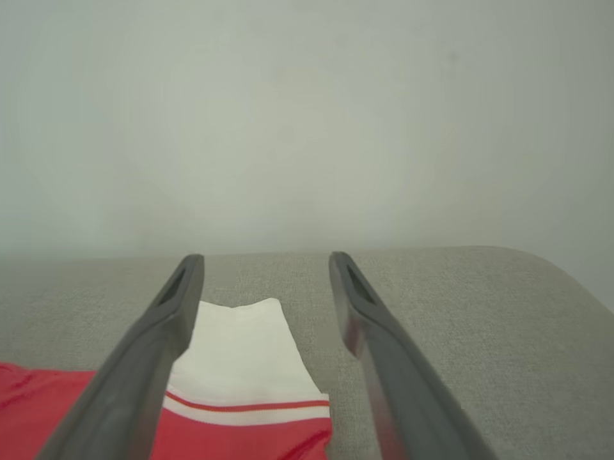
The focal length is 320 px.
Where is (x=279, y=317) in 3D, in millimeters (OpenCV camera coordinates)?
(-26, 83, 292)

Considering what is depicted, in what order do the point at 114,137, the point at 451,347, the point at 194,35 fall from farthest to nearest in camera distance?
the point at 114,137
the point at 194,35
the point at 451,347

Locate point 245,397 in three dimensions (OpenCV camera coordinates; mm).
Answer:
(-45, 125, 220)

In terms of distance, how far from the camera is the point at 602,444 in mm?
198

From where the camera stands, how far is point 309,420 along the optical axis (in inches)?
7.95

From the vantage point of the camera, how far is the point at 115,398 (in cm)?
5.5

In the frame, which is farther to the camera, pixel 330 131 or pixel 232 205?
pixel 232 205

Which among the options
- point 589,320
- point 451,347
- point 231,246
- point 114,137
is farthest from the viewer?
point 231,246

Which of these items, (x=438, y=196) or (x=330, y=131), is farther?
(x=438, y=196)

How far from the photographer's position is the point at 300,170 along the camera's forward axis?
1.609 feet

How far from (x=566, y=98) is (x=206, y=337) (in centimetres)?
55.0

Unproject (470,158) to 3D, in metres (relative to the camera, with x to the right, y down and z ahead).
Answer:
(0.239, -0.105, 0.487)

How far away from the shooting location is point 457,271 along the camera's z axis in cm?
36.2

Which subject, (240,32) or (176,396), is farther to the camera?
(240,32)

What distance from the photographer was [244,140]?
18.44 inches

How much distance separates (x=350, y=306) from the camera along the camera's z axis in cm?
8.8

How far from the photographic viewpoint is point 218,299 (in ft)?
1.035

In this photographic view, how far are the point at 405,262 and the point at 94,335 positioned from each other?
341mm

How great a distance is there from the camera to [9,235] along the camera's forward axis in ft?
1.760

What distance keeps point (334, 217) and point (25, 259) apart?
2.005ft

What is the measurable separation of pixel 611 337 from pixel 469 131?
30.2 cm

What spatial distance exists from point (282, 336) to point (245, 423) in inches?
3.24

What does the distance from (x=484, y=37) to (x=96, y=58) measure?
508 millimetres
